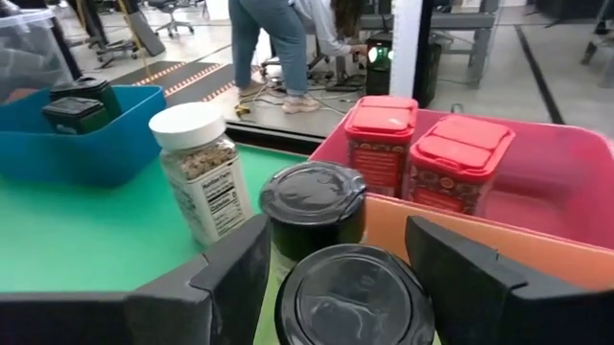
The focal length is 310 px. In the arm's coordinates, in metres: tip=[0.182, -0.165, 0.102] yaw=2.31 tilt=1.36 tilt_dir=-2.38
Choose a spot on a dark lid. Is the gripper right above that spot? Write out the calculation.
Dark lid: at (312, 195)
Spot straight below the gripper: (341, 228)
Gap right in the picture ≈ -0.010 m
Gap up in the picture ≈ 0.017 m
Picture right, in the arm's axes = (cos(yaw), sin(yaw)) = (cos(2.31), sin(2.31)) = (-0.674, 0.739)
Picture up, in the arm's axes = (-sin(yaw), cos(yaw)) = (-0.739, -0.674)
Move = gap right × picture right + gap up × picture up = -0.010 × (-0.674, 0.739) + 0.017 × (-0.739, -0.674) = (-0.006, -0.019) m
Goal = tip + move = (0.182, -0.165) + (-0.006, -0.019) = (0.176, -0.184) m
Length of the move = √((-0.006)² + (-0.019)²) = 0.01992 m
Lined up (within 0.02 m)? 0.01992 < 0.02, so yes
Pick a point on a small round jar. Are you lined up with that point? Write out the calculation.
Small round jar: at (199, 154)
Spot straight below the gripper: (341, 228)
Gap right in the picture ≈ -0.084 m
Gap up in the picture ≈ 0.092 m
Picture right, in the arm's axes = (cos(yaw), sin(yaw)) = (cos(2.31), sin(2.31)) = (-0.674, 0.739)
Picture up, in the arm's axes = (-sin(yaw), cos(yaw)) = (-0.739, -0.674)
Move = gap right × picture right + gap up × picture up = -0.084 × (-0.674, 0.739) + 0.092 × (-0.739, -0.674) = (-0.011, -0.124) m
Goal = tip + move = (0.182, -0.165) + (-0.011, -0.124) = (0.171, -0.289) m
Length of the move = √((-0.011)² + (-0.124)²) = 0.124 m
Lined up (within 0.02 m)? 0.124 ≥ 0.02, so no
